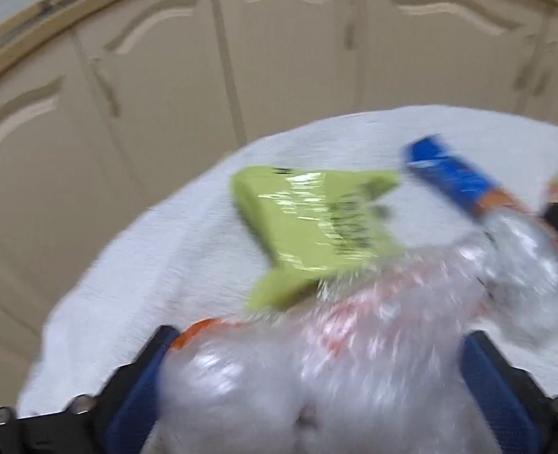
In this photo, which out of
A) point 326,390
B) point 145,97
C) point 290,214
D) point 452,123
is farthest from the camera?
point 145,97

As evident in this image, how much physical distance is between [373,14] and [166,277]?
76.9cm

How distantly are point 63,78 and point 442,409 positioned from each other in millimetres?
733

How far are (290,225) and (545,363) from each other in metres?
0.153

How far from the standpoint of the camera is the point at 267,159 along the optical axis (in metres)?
0.240

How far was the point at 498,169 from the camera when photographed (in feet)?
0.721

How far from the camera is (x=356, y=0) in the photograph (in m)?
0.670

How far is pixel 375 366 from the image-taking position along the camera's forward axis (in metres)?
0.110

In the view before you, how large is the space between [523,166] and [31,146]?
0.732 m

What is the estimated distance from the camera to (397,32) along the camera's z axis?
0.690 meters

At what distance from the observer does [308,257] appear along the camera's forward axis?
158mm

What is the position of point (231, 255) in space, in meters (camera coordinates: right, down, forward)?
(-0.026, 0.016, 0.190)

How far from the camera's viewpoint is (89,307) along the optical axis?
0.183m

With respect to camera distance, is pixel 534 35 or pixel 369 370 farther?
pixel 534 35

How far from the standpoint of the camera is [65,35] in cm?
49.4

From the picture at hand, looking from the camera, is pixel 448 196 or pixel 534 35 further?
pixel 534 35

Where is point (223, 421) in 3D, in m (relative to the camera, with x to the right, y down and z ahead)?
(-0.019, 0.060, 0.095)

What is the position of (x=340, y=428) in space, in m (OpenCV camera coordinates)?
(0.019, 0.068, 0.101)

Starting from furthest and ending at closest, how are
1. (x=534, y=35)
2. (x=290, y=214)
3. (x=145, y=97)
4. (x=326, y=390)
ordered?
(x=145, y=97) > (x=534, y=35) > (x=290, y=214) > (x=326, y=390)

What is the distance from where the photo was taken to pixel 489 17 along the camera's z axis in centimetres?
54.8

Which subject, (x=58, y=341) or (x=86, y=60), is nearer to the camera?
(x=58, y=341)

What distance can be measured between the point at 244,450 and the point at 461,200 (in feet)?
0.571

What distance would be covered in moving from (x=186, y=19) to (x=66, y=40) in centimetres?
35.2
